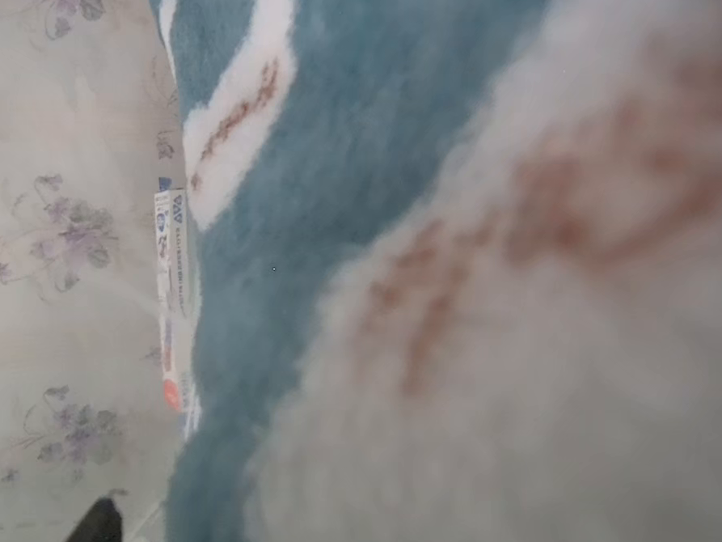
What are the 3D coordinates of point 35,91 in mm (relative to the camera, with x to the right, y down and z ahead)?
(-300, -155, 443)

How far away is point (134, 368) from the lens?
0.570 m

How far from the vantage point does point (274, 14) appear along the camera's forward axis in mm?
110

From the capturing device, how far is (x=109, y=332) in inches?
21.41

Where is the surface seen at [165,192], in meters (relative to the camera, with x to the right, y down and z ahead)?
(-0.172, -0.064, 0.449)

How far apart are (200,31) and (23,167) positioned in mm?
408

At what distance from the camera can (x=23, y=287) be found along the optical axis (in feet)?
1.581

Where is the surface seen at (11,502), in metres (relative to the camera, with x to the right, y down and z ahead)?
(-0.368, 0.230, 0.530)

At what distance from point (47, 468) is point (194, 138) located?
0.548 meters

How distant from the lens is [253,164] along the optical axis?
105mm

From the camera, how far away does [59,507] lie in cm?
56.2

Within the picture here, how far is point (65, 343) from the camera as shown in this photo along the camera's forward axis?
0.520 m

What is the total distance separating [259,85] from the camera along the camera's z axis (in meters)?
0.114

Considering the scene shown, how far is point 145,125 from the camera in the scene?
0.510 m
